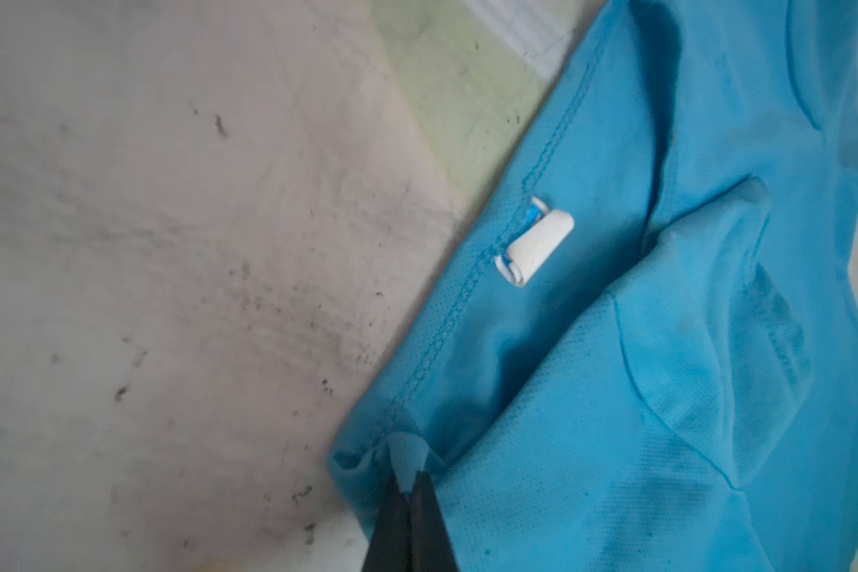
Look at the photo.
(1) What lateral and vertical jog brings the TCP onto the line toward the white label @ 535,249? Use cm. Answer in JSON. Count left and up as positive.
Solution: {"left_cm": -3.9, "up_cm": 5.3}
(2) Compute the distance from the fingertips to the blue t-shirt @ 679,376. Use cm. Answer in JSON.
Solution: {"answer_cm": 10.9}
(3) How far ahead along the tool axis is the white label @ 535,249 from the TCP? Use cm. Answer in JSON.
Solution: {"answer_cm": 3.9}
